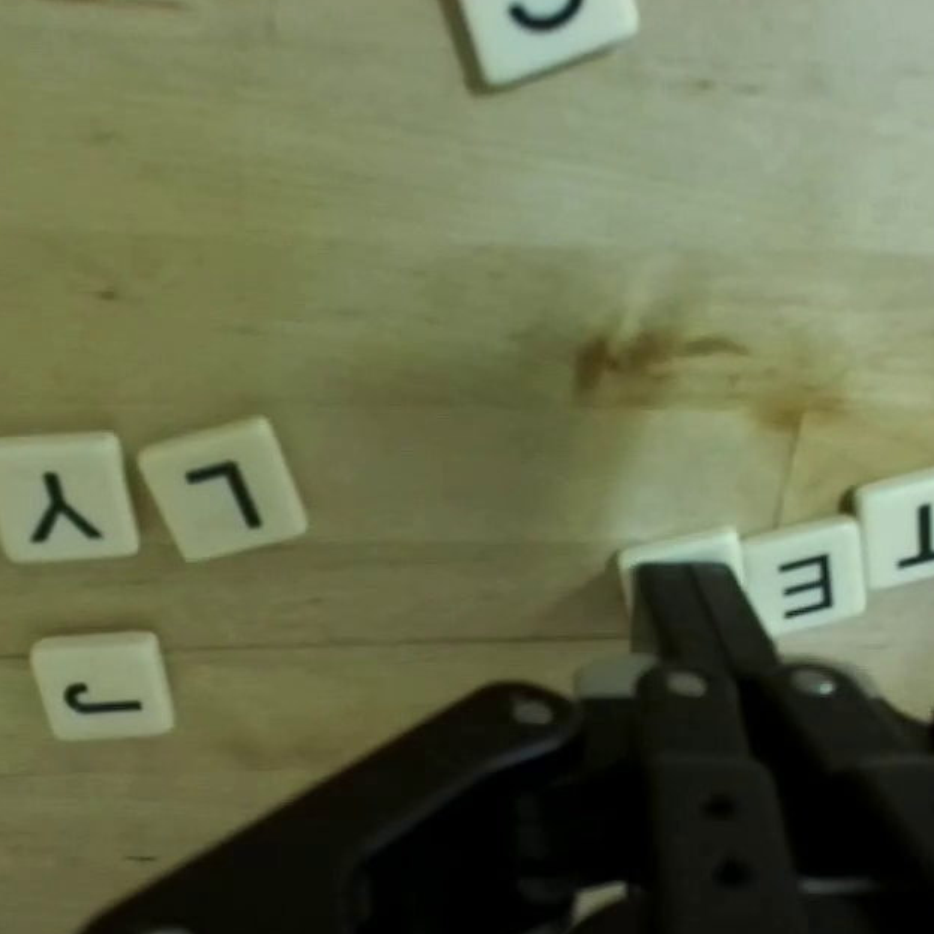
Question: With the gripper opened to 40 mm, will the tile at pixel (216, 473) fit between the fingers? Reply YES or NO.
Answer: YES

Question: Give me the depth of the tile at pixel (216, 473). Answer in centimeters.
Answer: about 15.3 cm

